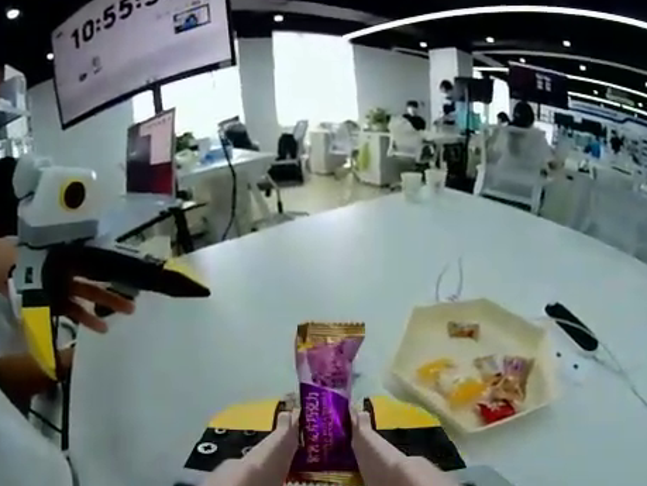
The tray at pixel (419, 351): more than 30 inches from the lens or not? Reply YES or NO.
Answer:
NO.
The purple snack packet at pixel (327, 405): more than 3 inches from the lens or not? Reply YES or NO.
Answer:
YES.
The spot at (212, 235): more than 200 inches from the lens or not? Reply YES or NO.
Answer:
NO.
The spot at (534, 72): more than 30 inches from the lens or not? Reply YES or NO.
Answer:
YES.
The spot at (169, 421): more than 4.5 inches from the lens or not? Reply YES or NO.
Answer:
YES.
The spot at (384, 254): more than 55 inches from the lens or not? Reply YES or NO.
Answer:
NO.
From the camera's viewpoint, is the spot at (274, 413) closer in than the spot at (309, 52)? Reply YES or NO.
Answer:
YES.
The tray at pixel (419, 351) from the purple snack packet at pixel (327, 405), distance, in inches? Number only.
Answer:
11
